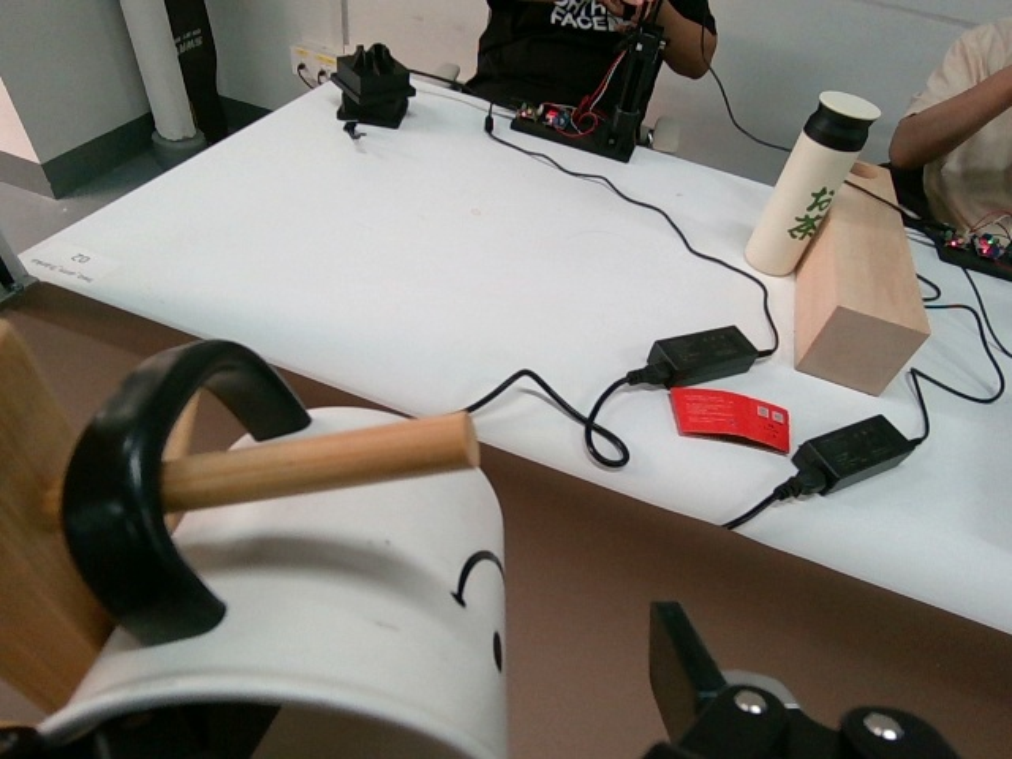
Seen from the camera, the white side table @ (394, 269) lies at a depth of 0.673 m.
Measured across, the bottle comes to 0.065 m.
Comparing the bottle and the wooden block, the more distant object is the bottle.
